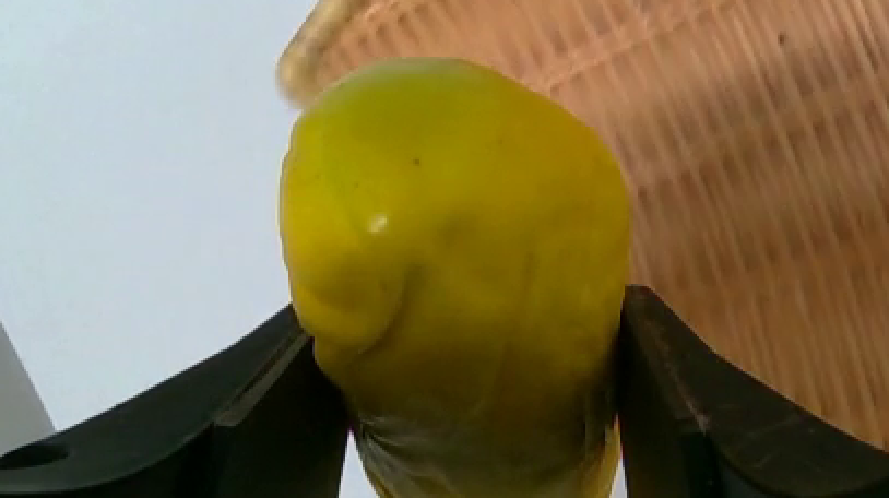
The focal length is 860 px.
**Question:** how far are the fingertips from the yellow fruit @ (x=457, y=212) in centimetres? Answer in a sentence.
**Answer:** The gap between the jaw tips and the yellow fruit is about 5.1 cm.

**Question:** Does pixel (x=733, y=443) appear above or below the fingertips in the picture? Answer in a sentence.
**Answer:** In the picture, pixel (x=733, y=443) is below the fingertips.

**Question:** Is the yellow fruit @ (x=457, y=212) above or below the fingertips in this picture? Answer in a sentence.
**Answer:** The yellow fruit @ (x=457, y=212) appears above the fingertips in the picture.

